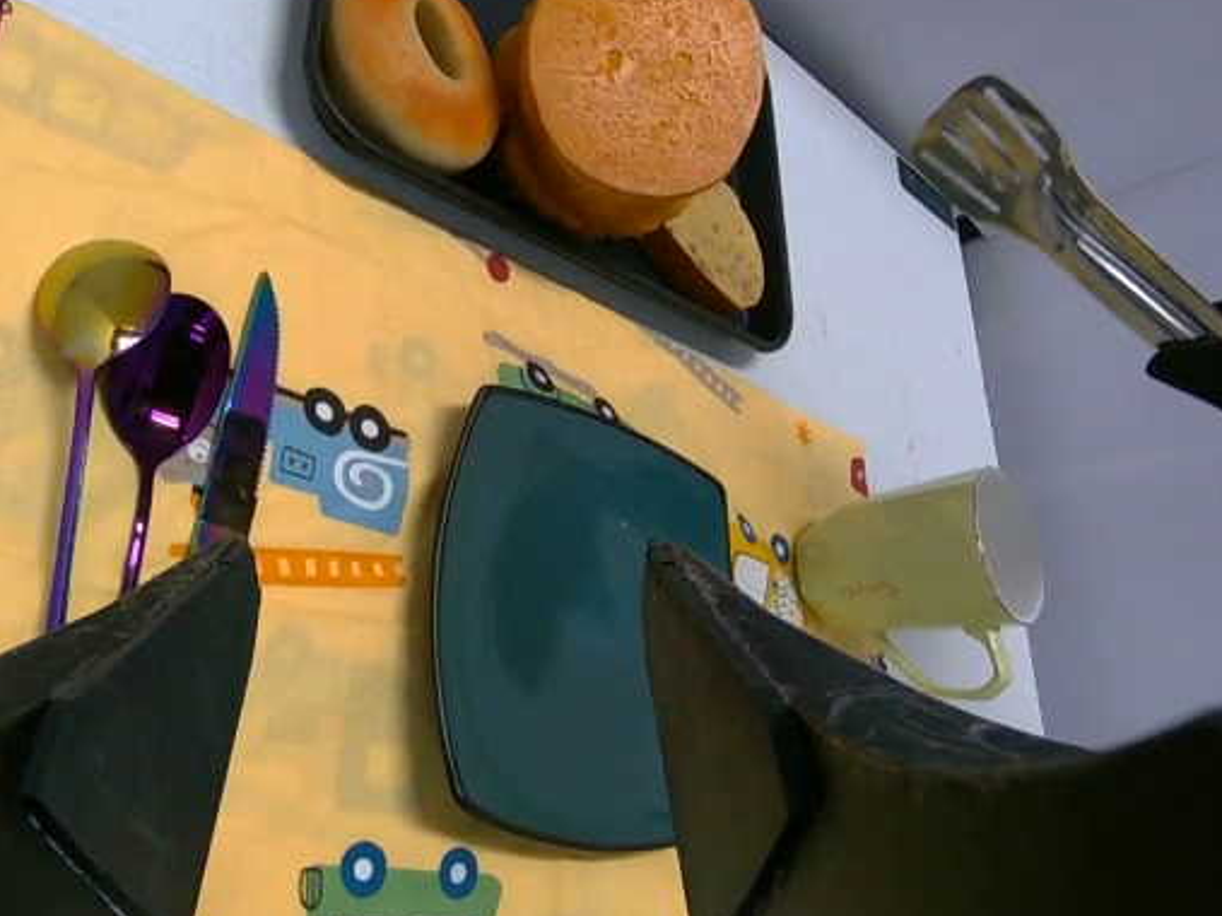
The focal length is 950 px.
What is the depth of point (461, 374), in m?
0.415
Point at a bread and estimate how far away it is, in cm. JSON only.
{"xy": [410, 73], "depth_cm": 38.6}
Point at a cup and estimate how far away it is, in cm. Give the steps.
Pixel: (941, 553)
Edges: (827, 623), (1042, 568)
Apparent span = √((1042 - 827)² + (623 - 568)²) = 222 px
Actual span ≈ 11.6 cm
Depth = focal length × actual span / apparent span = 950 × 11.6 / 222 = 49.6 cm
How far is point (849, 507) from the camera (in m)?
0.548
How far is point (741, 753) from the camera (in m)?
0.092
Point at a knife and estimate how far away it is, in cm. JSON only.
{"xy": [227, 505], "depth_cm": 32.5}
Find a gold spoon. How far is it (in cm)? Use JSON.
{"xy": [100, 302], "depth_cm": 29.4}
